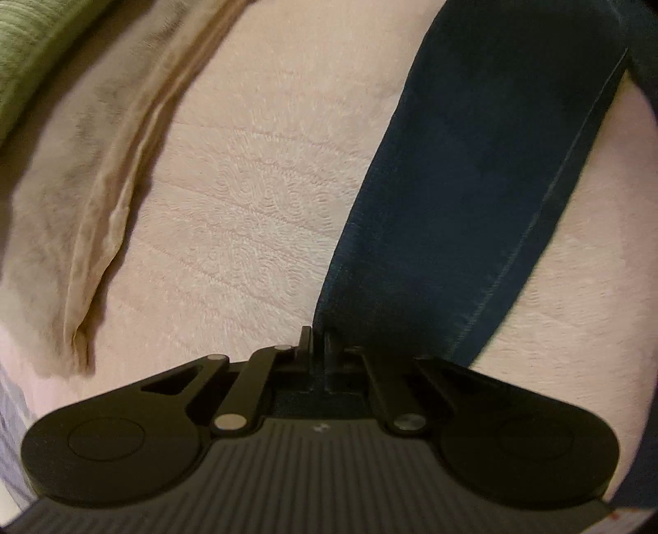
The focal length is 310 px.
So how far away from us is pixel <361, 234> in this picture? 6.4in
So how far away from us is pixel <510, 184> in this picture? 5.8in
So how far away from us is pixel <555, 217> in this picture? 5.9in
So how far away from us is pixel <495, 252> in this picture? 6.1in
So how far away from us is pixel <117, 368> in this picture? 9.0in
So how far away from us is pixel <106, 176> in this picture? 7.8in
